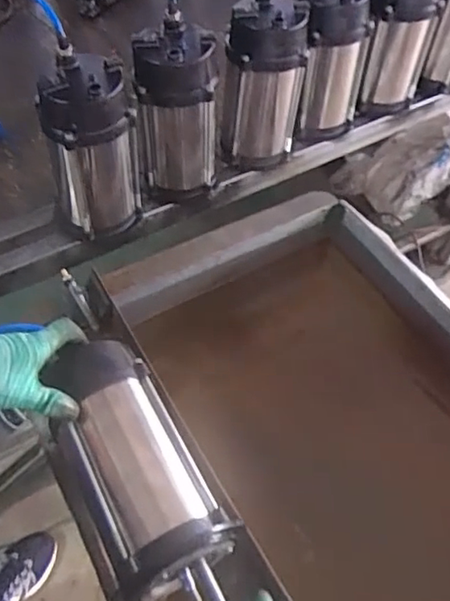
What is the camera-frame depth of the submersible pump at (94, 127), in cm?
85.7
